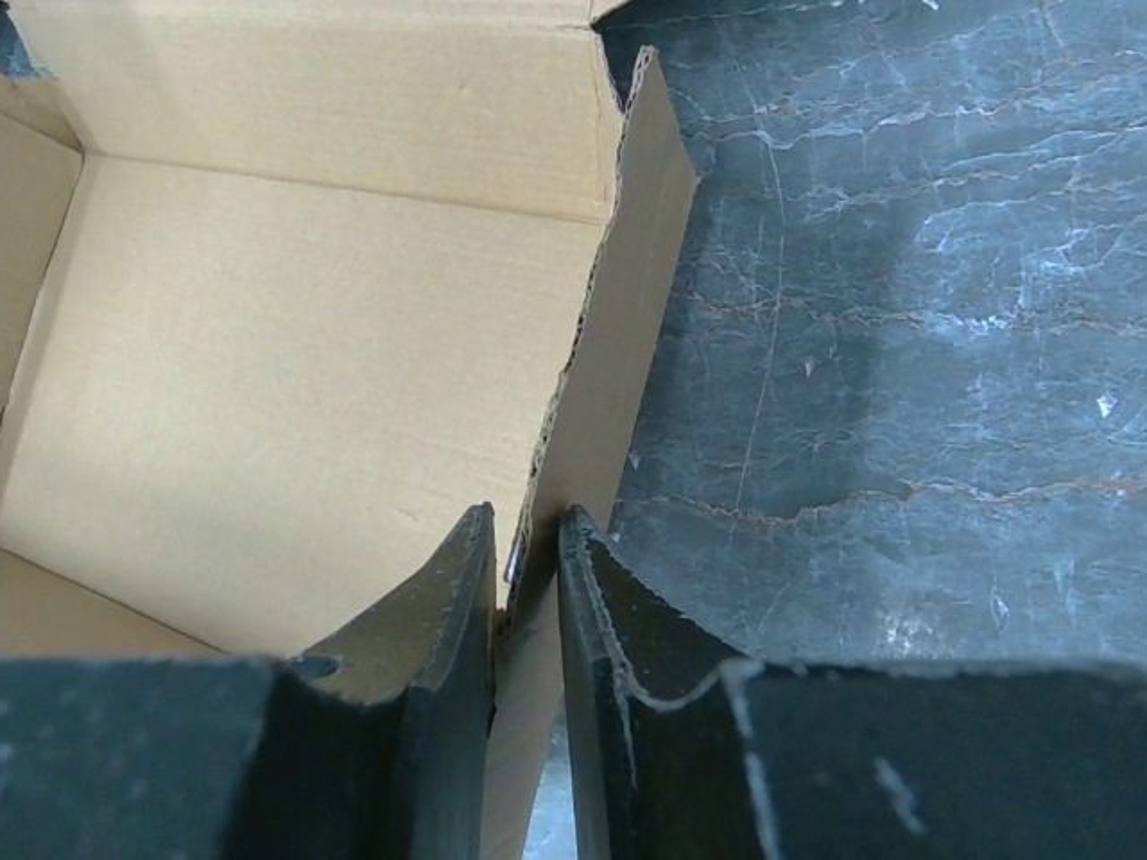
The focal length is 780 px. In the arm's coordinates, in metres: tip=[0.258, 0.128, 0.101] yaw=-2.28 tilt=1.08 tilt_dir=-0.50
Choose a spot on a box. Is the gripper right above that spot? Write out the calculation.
Box: at (266, 300)
Where the gripper would land: (639, 532)
Gap right in the image ≈ -0.144 m
Gap up in the image ≈ 0.090 m
Image right, in the arm's axes = (cos(yaw), sin(yaw)) = (cos(-2.28), sin(-2.28)) = (-0.651, -0.759)
Image up, in the arm's axes = (-sin(yaw), cos(yaw)) = (0.759, -0.651)
Move = gap right · image right + gap up · image up = -0.144 · (-0.651, -0.759) + 0.090 · (0.759, -0.651) = (0.162, 0.051) m
Target = tip + move = (0.258, 0.128) + (0.162, 0.051) = (0.420, 0.179) m
Length of the move = √(0.162² + 0.051²) = 0.170 m
Lined up (within 0.02 m)? 0.170 ≥ 0.02, so no
